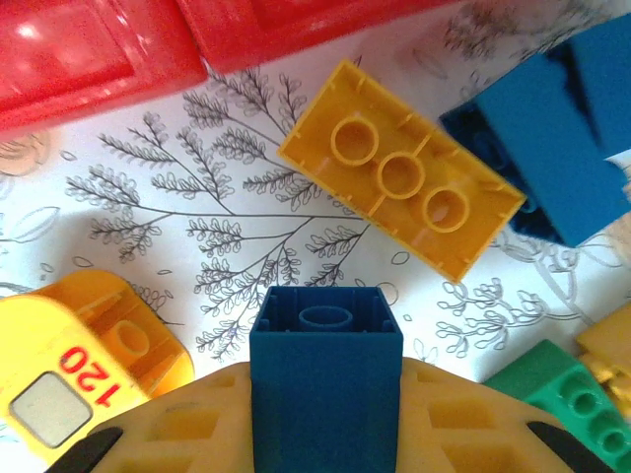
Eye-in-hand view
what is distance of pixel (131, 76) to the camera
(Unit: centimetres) 9.3 centimetres
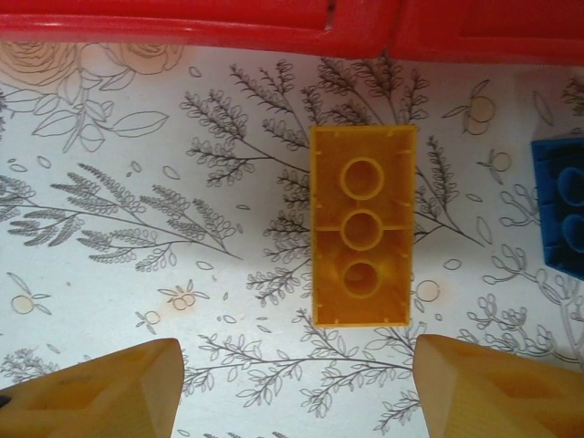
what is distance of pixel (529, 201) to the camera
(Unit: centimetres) 13.2 centimetres
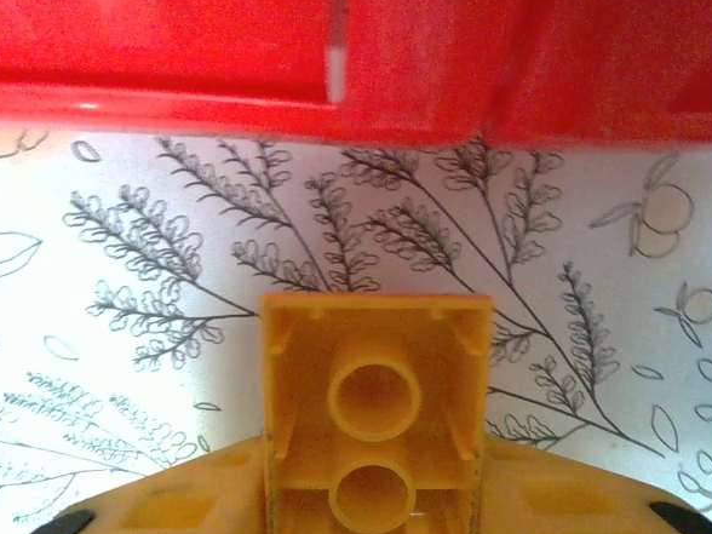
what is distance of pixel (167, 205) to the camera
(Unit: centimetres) 8.4 centimetres
